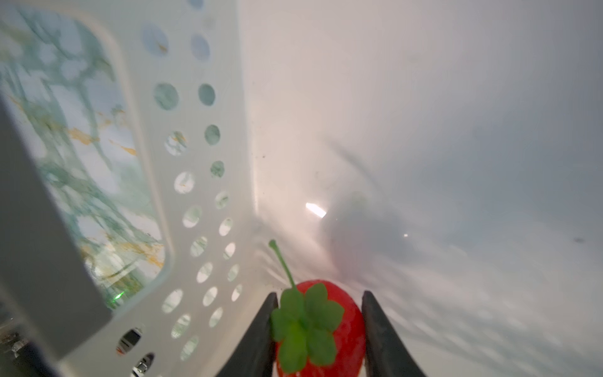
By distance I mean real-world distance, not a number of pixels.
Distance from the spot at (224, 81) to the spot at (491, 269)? Approx. 12.9 cm
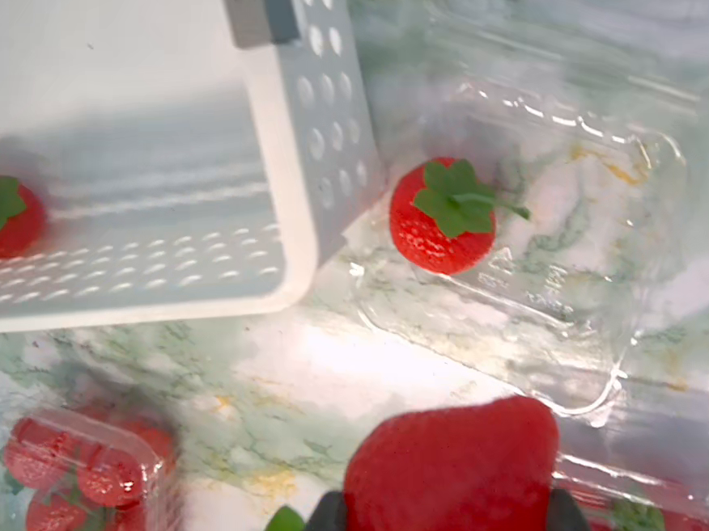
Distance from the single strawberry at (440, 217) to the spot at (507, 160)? Approx. 4.0 cm
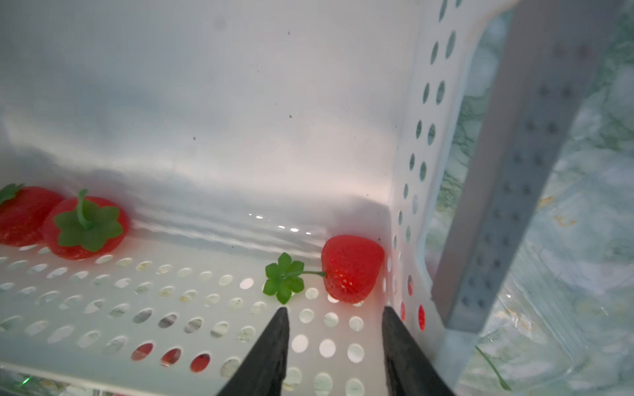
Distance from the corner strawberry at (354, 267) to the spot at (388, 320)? Approx. 5.4 cm
